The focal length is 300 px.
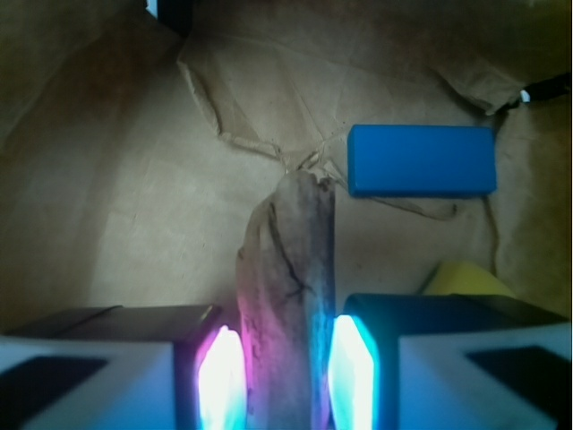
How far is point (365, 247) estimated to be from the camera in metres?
0.14

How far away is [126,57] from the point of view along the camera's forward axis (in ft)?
0.41

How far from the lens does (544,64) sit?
92mm

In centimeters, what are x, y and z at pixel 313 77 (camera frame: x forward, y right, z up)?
(13.6, 1.9, 6.6)

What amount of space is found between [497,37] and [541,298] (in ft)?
0.34

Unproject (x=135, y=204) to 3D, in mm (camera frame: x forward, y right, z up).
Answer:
(135, -63, 7)

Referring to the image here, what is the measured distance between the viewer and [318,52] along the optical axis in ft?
0.44

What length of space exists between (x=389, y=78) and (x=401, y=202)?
0.06 m

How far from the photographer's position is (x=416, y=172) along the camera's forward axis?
0.12m

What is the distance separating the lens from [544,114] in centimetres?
10.5

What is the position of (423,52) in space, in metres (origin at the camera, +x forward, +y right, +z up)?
(0.126, 0.068, 0.075)

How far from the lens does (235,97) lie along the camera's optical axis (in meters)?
0.13

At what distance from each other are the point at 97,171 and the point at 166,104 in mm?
44

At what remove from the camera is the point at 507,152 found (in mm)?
120

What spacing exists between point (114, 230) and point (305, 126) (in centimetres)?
10.0

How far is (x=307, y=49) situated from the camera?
0.439ft

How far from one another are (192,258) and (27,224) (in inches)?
2.66

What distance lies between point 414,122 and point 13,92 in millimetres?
155
